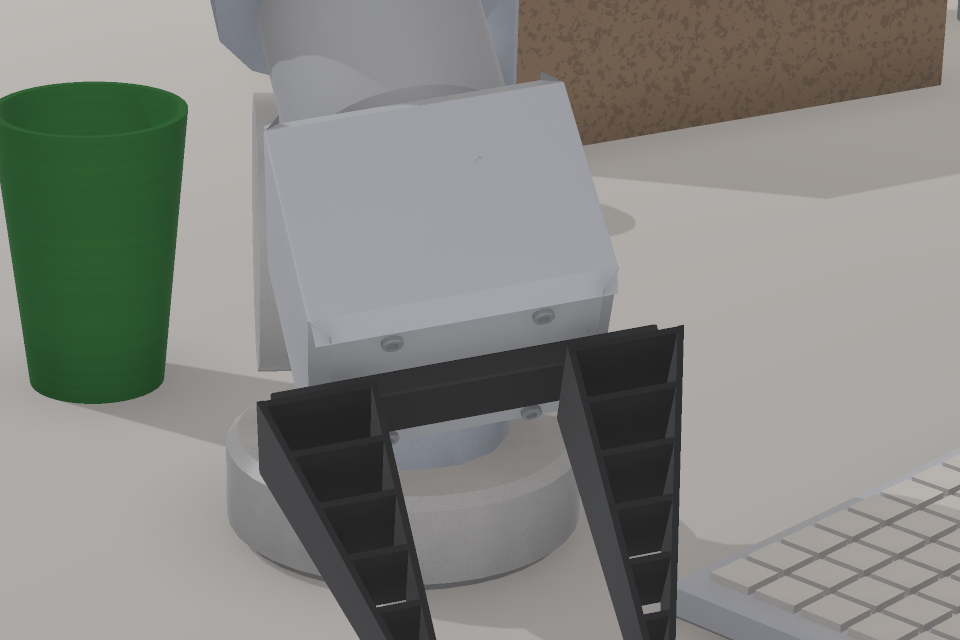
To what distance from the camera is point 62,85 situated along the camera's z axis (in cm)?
116.7

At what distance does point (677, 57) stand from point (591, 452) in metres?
0.874

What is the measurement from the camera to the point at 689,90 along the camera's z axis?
1508 millimetres

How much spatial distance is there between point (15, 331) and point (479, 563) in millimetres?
306

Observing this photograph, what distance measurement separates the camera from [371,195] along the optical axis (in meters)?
0.650

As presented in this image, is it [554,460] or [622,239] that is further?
[622,239]

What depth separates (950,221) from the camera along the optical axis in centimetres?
138.2

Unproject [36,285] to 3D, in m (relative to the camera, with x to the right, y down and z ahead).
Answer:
(-0.172, -0.013, 1.136)

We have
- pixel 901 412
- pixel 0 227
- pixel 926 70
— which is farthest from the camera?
pixel 926 70

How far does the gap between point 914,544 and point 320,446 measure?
0.415 m

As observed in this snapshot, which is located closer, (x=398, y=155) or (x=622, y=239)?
(x=398, y=155)

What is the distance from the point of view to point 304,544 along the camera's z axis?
654 millimetres

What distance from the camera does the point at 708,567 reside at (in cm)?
99.0

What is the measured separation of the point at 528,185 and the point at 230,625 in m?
0.359

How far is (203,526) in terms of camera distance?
1.047 metres

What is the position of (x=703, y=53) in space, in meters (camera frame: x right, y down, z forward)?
(0.115, -0.137, 1.506)

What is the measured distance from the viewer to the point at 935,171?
4.770ft
